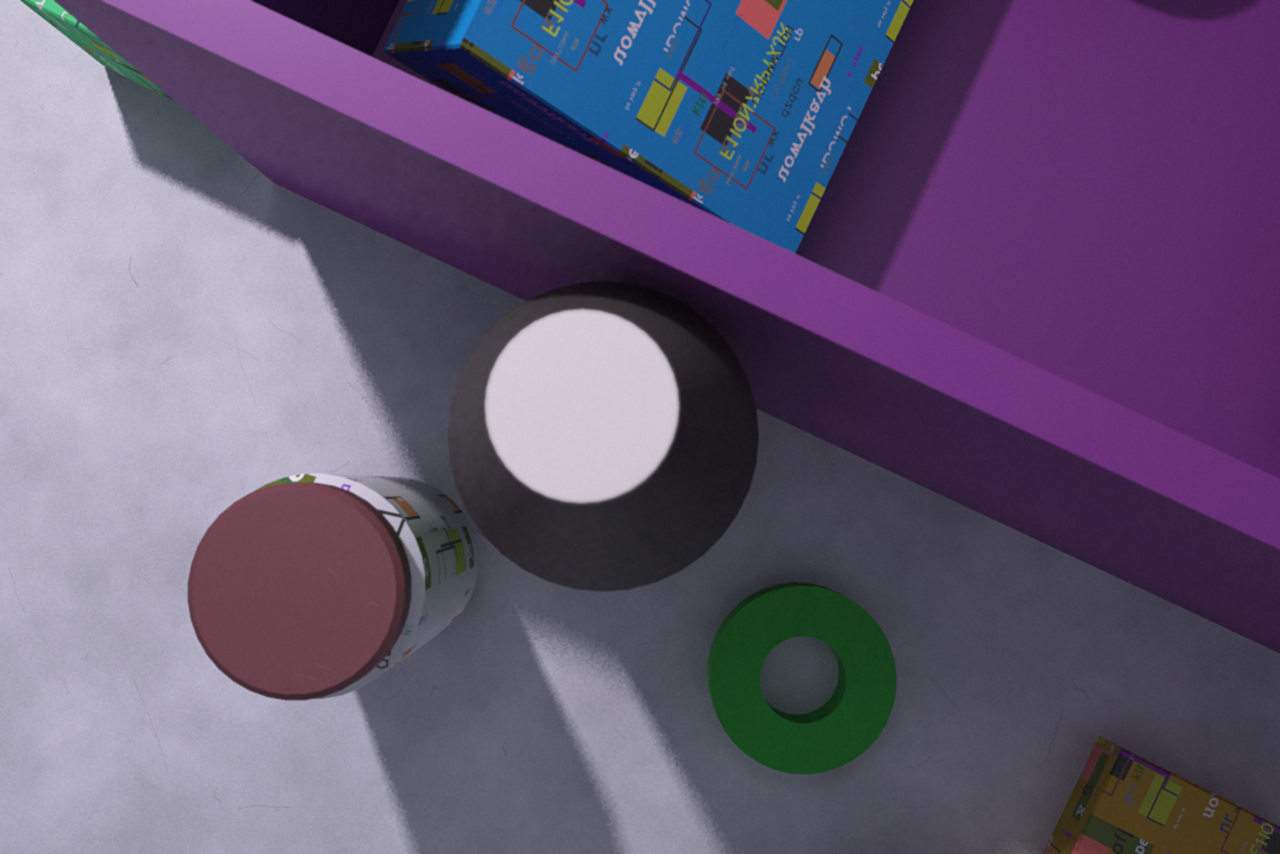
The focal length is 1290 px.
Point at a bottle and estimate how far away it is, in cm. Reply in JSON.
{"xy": [603, 436], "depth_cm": 20.0}
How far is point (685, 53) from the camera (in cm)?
41.1
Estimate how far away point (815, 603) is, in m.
0.479
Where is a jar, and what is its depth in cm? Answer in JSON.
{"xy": [328, 581], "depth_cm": 35.1}
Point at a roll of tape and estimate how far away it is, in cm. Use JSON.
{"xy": [819, 728], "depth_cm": 47.7}
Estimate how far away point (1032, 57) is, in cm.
50.5
